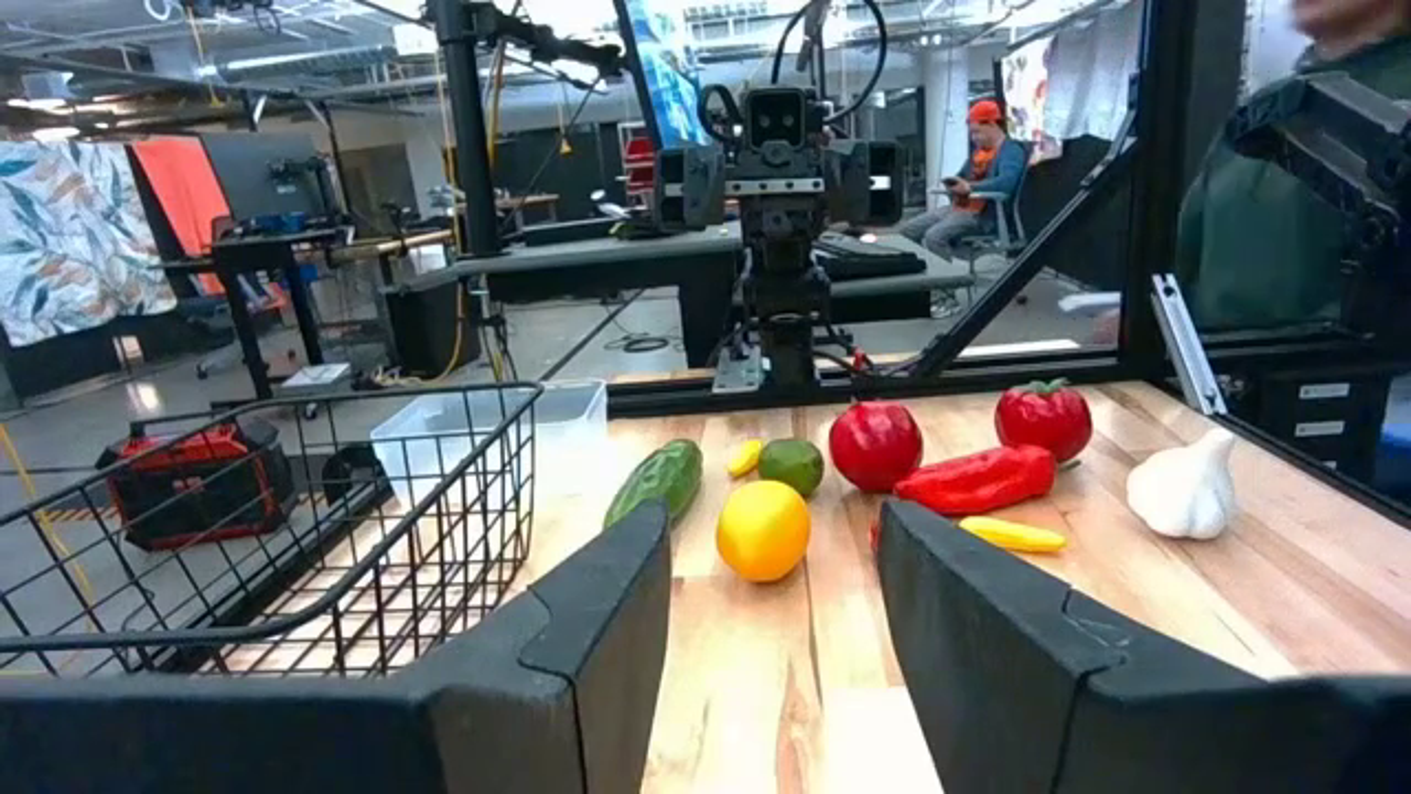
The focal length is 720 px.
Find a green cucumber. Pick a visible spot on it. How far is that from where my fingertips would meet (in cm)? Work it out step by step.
Where the fingertips would meet: pixel (777, 528), depth ≈ 11.0 cm
Green cucumber: pixel (664, 477), depth ≈ 53.6 cm
Ahead = object depth − fingertip depth = 53.6 − 11.0 = 42.6 cm
Right of the fingertips ≈ -4.5 cm
Down from the fingertips ≈ 3.6 cm
Distance = √(ahead² + right² + down²) = √(42.6² + (-4.5)² + 3.6²) = 43.0 cm
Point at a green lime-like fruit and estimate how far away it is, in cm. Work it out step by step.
Location: (790, 459)
Edges: (764, 451), (821, 475)
Apparent size = √((821 − 764)² + (475 − 451)²) = 62 px
Physical size ≈ 4.7 cm
Depth = focal length × physical size ÷ apparent size = 720 × 4.7 ÷ 62 = 54.6 cm
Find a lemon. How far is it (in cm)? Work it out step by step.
Location: (761, 530)
Edges: (762, 481), (762, 581)
Apparent size = 581 − 481 = 100 px
Physical size ≈ 6.1 cm
Depth = focal length × physical size ÷ apparent size = 720 × 6.1 ÷ 100 = 43.9 cm
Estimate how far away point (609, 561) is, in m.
0.08
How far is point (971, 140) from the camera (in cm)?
483.7
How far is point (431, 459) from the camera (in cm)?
60.9
